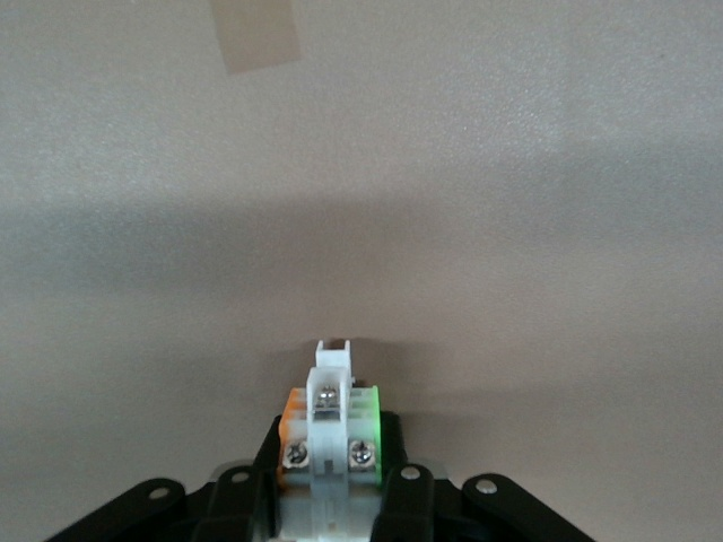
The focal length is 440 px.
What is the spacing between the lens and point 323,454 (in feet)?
0.402

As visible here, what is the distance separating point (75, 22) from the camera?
12.8 centimetres

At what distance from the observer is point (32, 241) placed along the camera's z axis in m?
0.143

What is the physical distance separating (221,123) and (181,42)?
0.025m

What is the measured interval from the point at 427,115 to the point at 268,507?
121 millimetres

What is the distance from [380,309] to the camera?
5.73 inches

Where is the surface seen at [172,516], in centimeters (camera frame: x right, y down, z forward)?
(-4.7, 5.9, 10.6)

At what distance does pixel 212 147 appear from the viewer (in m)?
0.135

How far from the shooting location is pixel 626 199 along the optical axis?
0.137 metres

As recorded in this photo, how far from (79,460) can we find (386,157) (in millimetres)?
155

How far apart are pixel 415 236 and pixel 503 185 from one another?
3.1 cm

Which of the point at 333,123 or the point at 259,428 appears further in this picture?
the point at 259,428

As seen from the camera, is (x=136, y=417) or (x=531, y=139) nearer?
(x=531, y=139)

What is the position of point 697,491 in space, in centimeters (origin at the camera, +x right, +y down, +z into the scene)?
(12.1, 7.9, 15.9)

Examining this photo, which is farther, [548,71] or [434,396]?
[434,396]

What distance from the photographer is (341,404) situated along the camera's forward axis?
0.414 feet

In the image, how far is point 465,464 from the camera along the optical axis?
0.158 meters

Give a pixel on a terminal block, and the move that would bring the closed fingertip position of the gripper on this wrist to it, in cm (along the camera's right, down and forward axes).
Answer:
(331, 434), offset (0.1, -1.8, -4.2)
